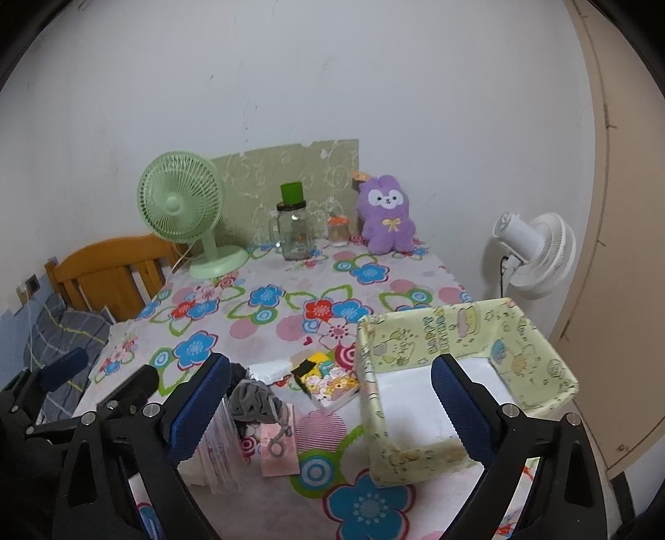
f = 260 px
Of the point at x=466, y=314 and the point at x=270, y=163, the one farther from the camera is the point at x=270, y=163.
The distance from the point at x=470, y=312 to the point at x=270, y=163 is 611 mm.
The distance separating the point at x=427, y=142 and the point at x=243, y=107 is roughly 517 mm.
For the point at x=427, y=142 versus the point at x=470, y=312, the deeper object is the point at x=427, y=142.
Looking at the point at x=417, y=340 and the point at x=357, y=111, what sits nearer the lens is the point at x=417, y=340.
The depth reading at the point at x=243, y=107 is 542 mm.
